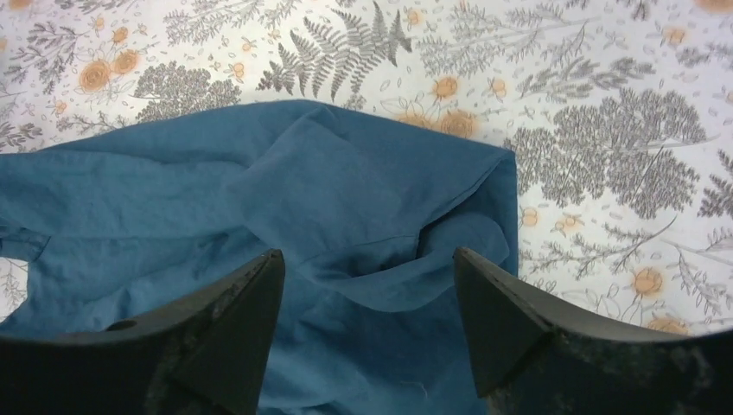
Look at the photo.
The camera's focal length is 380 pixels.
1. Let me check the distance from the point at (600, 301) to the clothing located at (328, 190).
about 9 in
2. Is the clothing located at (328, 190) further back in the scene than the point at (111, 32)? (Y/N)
N
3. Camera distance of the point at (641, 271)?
about 11 in
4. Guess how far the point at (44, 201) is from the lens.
about 14 in
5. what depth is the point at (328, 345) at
about 11 in
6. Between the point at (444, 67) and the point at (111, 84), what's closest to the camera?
the point at (444, 67)
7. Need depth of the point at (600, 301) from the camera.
about 11 in
